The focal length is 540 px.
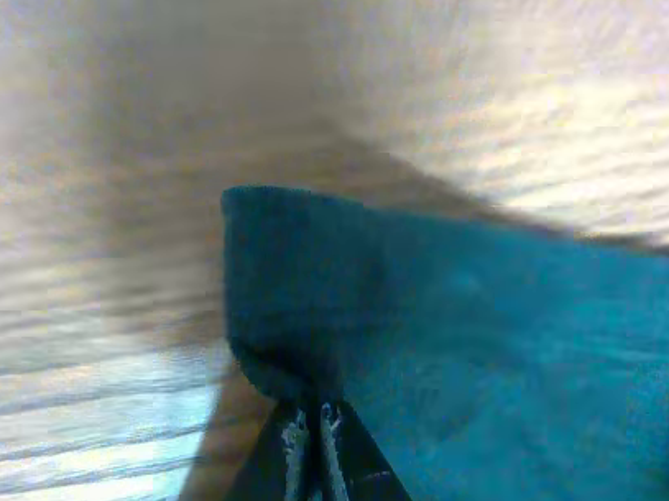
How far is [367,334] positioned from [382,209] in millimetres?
31

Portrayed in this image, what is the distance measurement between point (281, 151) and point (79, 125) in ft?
0.163

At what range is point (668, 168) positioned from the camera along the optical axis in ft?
0.455

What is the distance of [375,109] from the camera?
0.132 meters

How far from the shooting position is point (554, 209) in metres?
0.138

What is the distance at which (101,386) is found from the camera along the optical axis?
0.442 ft

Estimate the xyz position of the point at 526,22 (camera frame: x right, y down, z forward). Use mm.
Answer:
(47, -56, 132)

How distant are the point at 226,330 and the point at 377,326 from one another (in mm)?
38

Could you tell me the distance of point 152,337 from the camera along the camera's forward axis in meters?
0.134

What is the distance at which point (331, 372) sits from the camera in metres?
0.134

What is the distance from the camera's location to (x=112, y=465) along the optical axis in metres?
0.138

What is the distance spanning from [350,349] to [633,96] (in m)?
0.096

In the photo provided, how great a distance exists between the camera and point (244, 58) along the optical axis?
0.420 ft

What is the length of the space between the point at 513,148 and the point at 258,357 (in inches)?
3.26

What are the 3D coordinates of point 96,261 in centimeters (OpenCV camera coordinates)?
(-6.0, 0.3, 13.1)

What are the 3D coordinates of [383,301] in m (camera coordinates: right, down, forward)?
(0.012, 0.012, 0.132)

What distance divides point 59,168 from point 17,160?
0.011 meters

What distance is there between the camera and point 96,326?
5.23 inches
